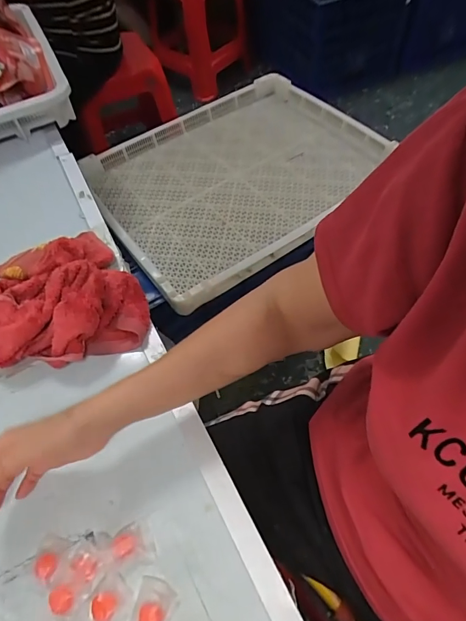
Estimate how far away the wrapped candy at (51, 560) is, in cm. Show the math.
Opposite edges: (62, 536), (40, 582)
Real size ~ 4.8 cm
Size in the image = sqrt((62 - 40)**2 + (582 - 536)**2) = 51 px
Focal length ~ 400 px
Distance from the camera = focal length * real size / size in the image = 400 * 4.8 / 51 = 37.6 cm
